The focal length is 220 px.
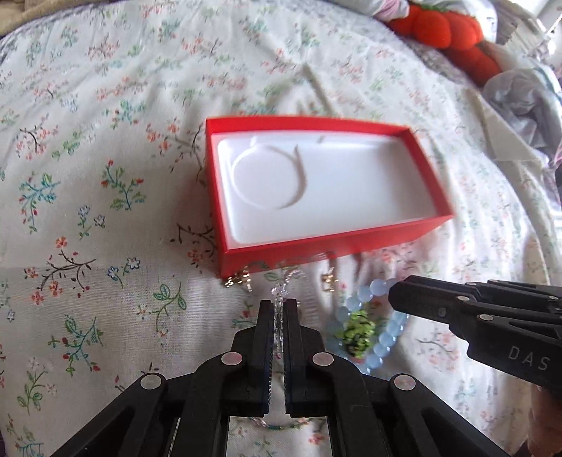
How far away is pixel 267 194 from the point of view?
0.553ft

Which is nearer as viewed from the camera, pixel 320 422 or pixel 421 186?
pixel 320 422

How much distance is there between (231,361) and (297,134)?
162 millimetres

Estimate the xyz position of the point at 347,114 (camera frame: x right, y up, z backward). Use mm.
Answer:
(76, 142, -270)

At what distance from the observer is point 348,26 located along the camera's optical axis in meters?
0.361

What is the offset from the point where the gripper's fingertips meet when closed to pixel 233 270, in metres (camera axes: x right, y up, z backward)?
(-0.030, 0.014, -0.027)

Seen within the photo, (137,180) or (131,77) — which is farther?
(131,77)

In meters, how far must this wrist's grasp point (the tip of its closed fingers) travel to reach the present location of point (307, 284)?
0.060

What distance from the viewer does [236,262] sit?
0.468ft

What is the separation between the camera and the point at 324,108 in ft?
0.875

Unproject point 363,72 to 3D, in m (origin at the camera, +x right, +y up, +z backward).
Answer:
(0.137, 0.274, -0.353)

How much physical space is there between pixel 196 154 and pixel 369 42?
39.2cm

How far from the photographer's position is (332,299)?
18.9 centimetres

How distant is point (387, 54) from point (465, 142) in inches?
9.01

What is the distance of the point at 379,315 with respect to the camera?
191mm

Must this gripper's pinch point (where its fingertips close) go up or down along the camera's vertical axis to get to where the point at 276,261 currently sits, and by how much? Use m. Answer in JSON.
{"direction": "up", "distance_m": 0.019}

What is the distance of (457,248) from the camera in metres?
0.240

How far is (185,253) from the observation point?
0.550 feet

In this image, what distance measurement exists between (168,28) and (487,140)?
0.648m

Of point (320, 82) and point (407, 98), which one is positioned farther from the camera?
point (407, 98)

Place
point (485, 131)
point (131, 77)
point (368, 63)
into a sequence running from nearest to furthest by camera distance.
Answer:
point (131, 77), point (368, 63), point (485, 131)

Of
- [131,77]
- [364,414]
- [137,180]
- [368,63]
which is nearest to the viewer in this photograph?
[364,414]

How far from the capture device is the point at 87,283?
0.134 meters

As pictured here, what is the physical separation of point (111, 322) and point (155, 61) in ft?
1.030

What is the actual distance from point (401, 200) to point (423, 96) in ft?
1.156

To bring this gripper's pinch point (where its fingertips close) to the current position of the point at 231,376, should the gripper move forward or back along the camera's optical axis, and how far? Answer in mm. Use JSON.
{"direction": "back", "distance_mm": 59}

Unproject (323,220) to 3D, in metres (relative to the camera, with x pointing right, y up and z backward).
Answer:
(0.028, 0.010, -0.170)
